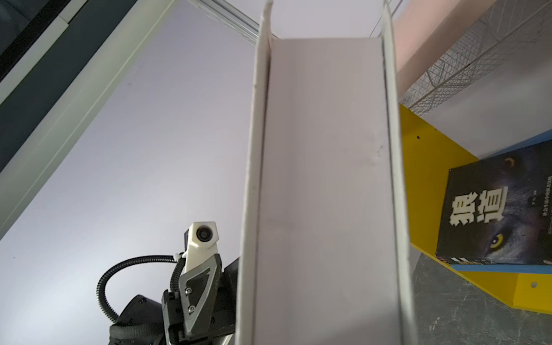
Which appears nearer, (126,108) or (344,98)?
(344,98)

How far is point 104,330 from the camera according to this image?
72.6 cm

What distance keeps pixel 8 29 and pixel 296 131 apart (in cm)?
238.9

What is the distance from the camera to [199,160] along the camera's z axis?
0.80 m

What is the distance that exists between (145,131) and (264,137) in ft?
2.59

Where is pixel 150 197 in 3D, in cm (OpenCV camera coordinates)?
(-30.4, 6.0, 77.8)

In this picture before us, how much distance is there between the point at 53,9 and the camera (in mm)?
1839

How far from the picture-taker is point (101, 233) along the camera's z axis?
76.0 centimetres

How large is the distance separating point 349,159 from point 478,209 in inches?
15.32

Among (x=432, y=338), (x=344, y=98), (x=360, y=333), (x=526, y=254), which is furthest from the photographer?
(x=432, y=338)

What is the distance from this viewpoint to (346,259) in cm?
7.3

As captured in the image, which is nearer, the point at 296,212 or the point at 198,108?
the point at 296,212

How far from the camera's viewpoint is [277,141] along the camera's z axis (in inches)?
3.47

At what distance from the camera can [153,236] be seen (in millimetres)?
764

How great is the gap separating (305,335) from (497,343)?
0.54 metres

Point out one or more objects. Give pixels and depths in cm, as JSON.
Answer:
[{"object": "wolf-eye book", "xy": [530, 205], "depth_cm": 28.6}]

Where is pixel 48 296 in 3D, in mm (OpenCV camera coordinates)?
(-500, 264, 734)

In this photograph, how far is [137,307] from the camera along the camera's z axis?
393mm
